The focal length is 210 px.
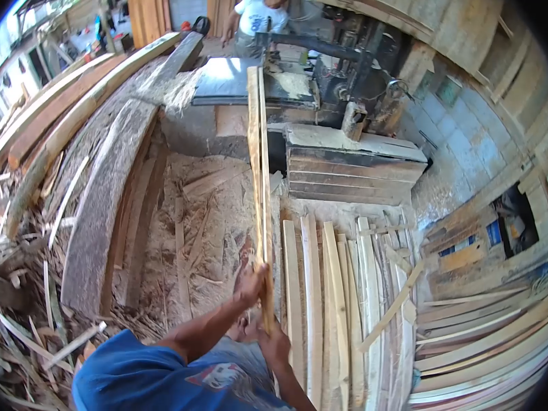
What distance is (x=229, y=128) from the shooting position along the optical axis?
56.87 inches

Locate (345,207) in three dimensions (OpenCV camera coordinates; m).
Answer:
(0.664, 0.020, 1.884)

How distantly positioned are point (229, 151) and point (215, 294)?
3.577ft

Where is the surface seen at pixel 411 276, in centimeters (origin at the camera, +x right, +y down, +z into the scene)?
(123.5, 61.5, 149.6)

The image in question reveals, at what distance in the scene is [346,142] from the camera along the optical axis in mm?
1311

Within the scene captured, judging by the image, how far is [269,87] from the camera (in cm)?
123.4

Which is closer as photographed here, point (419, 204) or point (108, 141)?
point (108, 141)

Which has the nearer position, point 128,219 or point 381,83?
point 128,219

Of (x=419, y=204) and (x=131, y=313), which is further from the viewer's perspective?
(x=419, y=204)

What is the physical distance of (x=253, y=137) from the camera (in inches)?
34.34

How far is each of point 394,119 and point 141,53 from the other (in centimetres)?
257.6

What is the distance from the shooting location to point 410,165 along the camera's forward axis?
4.454 ft

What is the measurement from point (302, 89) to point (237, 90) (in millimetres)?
420

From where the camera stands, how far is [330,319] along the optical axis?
1.389 metres

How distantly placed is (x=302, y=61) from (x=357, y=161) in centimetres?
95.5

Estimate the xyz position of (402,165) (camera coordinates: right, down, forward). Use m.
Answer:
(0.986, -0.311, 1.368)

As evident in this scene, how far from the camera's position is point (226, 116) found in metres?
1.418

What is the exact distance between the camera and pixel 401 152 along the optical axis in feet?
4.411

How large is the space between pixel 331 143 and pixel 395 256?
3.678 feet

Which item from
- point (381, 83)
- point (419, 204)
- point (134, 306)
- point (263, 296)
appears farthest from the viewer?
point (419, 204)

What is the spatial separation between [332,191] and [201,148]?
114.1 cm

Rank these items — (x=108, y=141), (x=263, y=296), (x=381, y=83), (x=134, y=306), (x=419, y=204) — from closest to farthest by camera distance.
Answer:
(x=263, y=296) < (x=108, y=141) < (x=134, y=306) < (x=381, y=83) < (x=419, y=204)

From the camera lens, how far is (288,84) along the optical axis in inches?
48.69
